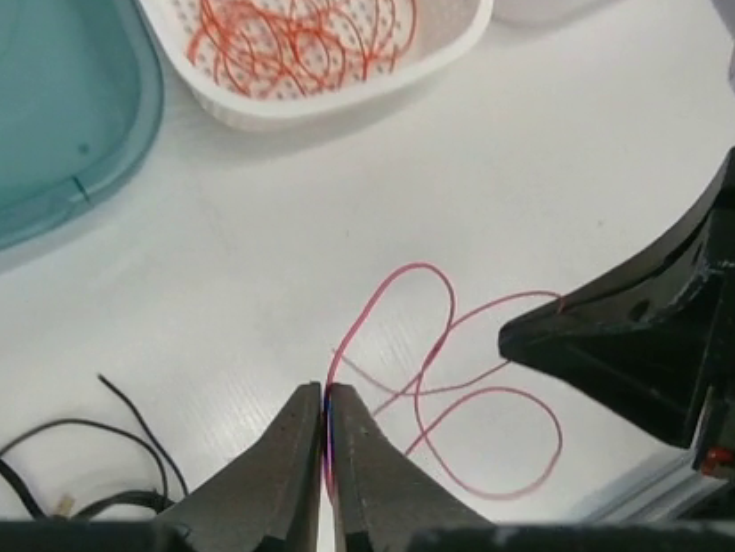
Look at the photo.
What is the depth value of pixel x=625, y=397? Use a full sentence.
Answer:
Relative to the camera, pixel x=625, y=397 sits at a depth of 261 millimetres.
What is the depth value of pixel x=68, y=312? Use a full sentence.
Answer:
Relative to the camera, pixel x=68, y=312 sits at a depth of 464 millimetres.
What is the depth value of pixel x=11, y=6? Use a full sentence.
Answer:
Relative to the camera, pixel x=11, y=6 sits at a depth of 501 millimetres.
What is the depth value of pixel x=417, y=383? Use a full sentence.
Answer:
Relative to the camera, pixel x=417, y=383 sits at a depth of 514 millimetres.
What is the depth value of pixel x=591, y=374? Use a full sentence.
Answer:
Relative to the camera, pixel x=591, y=374 sits at a depth of 263 millimetres.
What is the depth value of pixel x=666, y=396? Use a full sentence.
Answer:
Relative to the camera, pixel x=666, y=396 sits at a depth of 249 millimetres.
